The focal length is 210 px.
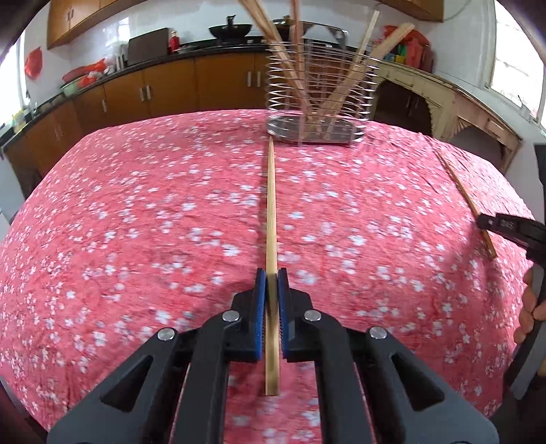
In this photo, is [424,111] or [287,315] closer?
[287,315]

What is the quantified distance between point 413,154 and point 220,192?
0.31m

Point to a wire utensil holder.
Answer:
[320,92]

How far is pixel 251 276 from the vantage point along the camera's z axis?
0.13m

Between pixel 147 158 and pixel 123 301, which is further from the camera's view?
pixel 147 158

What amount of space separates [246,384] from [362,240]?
130mm

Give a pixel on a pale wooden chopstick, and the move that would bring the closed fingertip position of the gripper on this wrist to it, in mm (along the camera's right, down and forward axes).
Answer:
(271,204), offset (-1, -49, 37)

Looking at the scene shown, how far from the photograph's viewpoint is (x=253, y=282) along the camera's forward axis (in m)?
0.13

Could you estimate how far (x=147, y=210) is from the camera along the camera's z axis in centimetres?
16.6

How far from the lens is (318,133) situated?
0.25 metres

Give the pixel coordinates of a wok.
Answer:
(230, 30)

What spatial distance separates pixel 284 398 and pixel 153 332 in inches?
3.27

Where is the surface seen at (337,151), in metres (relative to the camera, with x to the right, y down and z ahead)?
(0.083, -0.091, 0.251)

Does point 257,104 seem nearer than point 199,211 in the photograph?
No

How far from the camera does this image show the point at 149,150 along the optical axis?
245 mm

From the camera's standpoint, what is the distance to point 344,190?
0.20 meters

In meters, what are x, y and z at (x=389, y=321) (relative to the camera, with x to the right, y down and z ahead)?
(0.076, 0.064, 0.110)

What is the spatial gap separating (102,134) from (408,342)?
0.55 metres

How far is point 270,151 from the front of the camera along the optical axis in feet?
0.76

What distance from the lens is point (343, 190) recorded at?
196mm

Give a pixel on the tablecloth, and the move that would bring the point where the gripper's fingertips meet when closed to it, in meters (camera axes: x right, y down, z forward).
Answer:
[136, 222], offset (-0.118, -0.034, 0.026)
